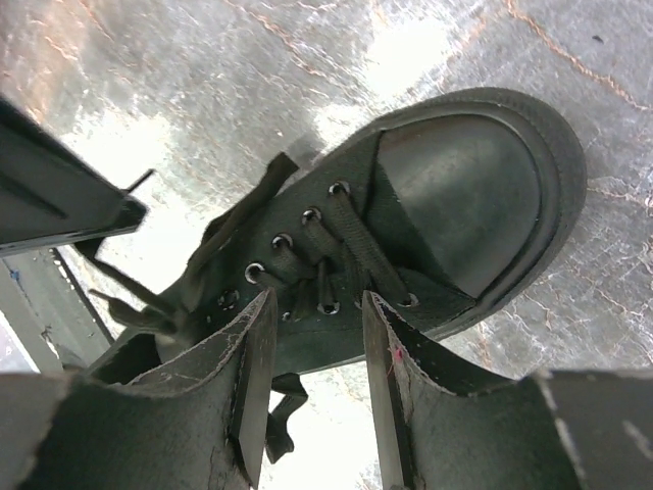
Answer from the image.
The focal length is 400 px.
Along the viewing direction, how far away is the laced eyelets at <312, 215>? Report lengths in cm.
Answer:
15.3
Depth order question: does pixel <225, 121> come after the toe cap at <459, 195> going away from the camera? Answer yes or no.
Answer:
Yes.
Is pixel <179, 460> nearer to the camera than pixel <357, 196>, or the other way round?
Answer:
pixel <179, 460>
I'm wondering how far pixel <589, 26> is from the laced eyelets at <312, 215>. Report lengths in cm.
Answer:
11.5
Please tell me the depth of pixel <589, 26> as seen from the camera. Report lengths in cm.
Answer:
13.5
